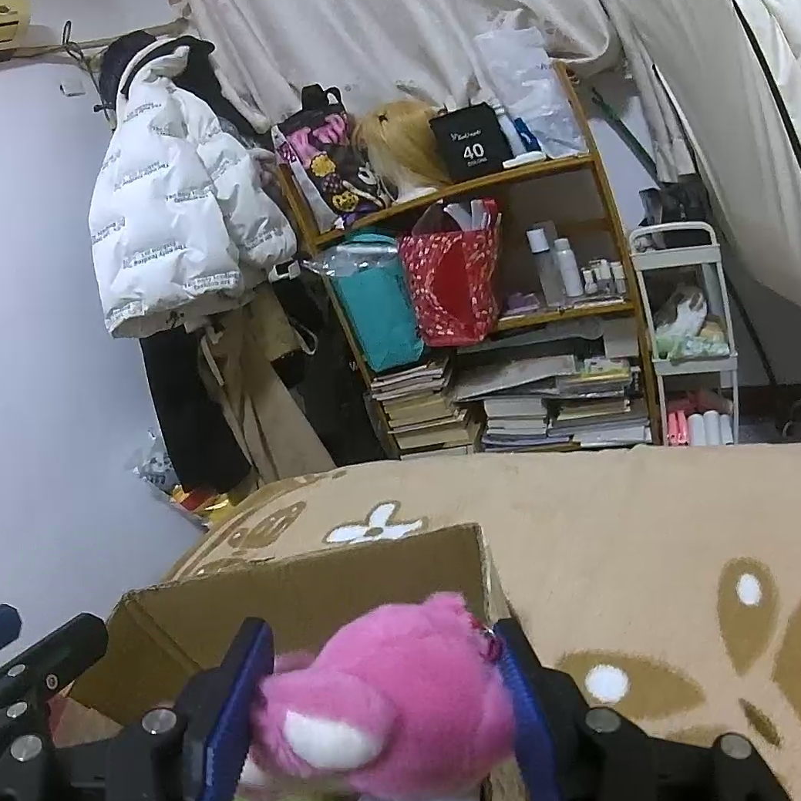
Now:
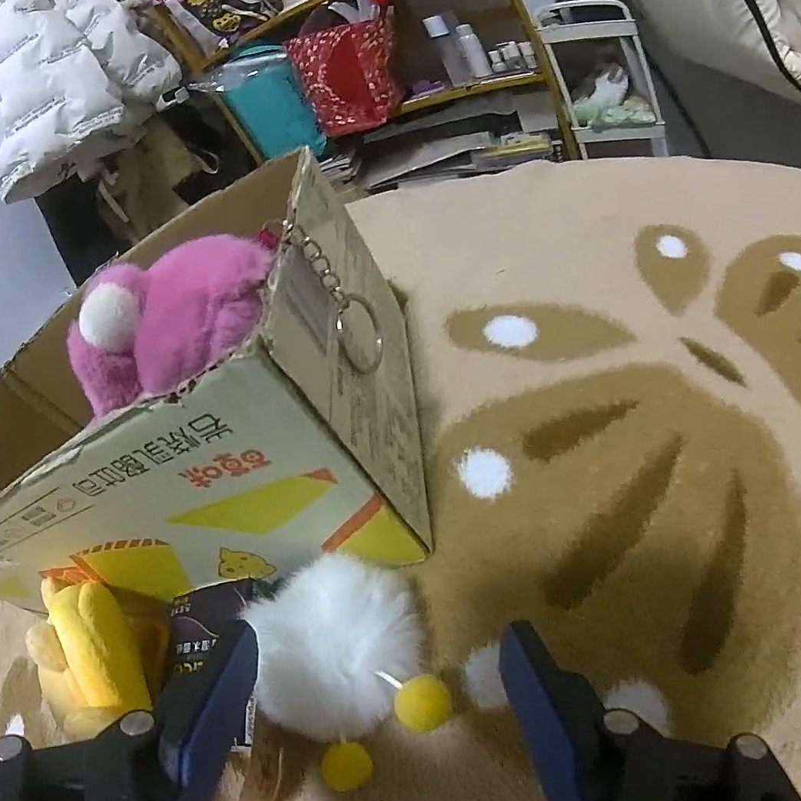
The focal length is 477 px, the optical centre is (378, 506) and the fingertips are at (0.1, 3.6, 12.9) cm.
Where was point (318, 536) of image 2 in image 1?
out of view
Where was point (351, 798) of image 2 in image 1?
out of view
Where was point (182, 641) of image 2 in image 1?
out of view
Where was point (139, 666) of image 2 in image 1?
out of view
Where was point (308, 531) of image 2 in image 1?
out of view
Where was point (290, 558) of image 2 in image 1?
out of view
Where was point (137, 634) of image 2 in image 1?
out of view
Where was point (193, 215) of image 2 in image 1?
[368, 553]
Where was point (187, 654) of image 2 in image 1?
out of view
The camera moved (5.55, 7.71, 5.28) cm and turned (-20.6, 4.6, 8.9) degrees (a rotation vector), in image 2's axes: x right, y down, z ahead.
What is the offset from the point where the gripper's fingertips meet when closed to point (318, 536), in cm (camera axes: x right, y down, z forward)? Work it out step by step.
Match in image 1: out of view, so can't triangulate
Depth ~ 15.3 cm
Right of the camera = (x - centre x) * depth / focal length = (318 - 378) * 15.3 / 477 = -1.9 cm
Down from the camera = (y - centre y) * depth / focal length = (536 - 506) * 15.3 / 477 = 1.0 cm
From the fingertips = (right, down, depth) - fingertips = (-1.9, 1.0, 15.3) - (0.1, 3.6, 12.9) = (-2.0, -2.6, 2.4) cm
Between the fingers? no
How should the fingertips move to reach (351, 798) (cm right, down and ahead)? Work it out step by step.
Match in image 1: out of view, so can't triangulate
Depth ~ 13.8 cm
Right of the camera ~ -0.9 cm
Down from the camera ~ 9.8 cm
From the fingertips = (right, down, depth) - fingertips = (-0.9, 9.8, 13.8) - (0.1, 3.6, 12.9) = (-1.0, 6.2, 0.9) cm
Between the fingers? no
